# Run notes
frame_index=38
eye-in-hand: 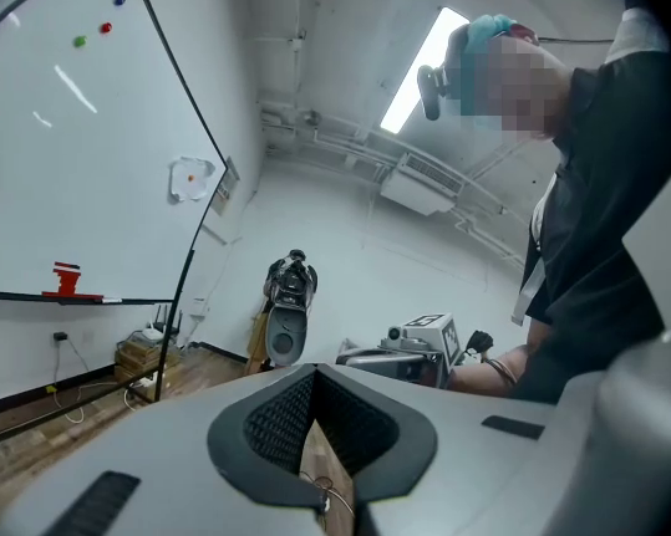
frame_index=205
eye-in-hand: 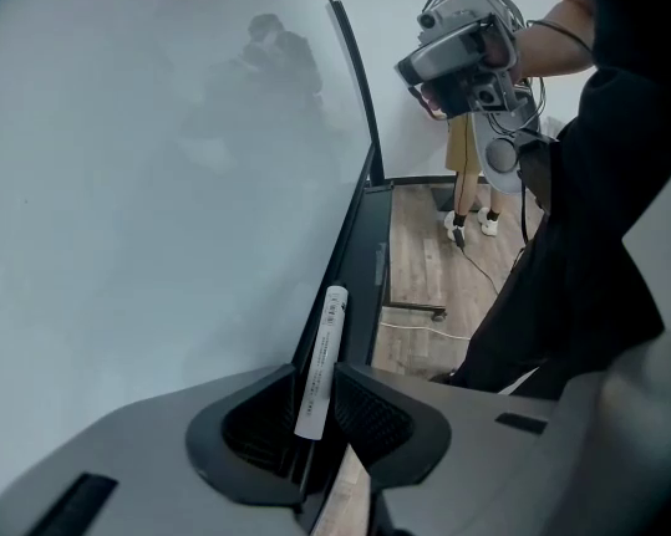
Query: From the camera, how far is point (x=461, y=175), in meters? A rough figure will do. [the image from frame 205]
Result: 1.0
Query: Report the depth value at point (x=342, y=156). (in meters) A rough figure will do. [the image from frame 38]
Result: 2.4
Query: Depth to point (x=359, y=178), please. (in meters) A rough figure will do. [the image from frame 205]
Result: 0.3
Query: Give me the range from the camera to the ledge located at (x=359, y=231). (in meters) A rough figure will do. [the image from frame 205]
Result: 0.2
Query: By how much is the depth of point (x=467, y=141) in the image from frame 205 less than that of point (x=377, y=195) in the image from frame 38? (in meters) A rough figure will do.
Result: 2.0
